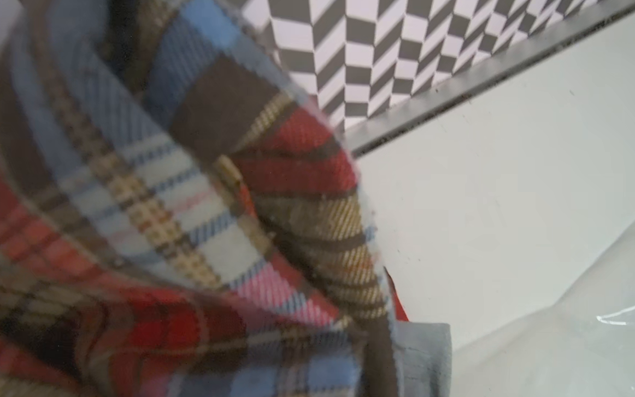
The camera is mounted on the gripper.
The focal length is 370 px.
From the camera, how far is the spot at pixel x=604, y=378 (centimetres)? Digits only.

27.6

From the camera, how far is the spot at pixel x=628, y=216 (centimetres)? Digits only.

32.3

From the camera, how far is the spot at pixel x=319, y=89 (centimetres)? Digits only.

26.2

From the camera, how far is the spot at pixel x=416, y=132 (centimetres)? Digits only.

34.9

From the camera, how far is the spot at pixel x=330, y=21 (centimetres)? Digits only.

21.8

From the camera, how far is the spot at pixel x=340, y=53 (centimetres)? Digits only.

24.5

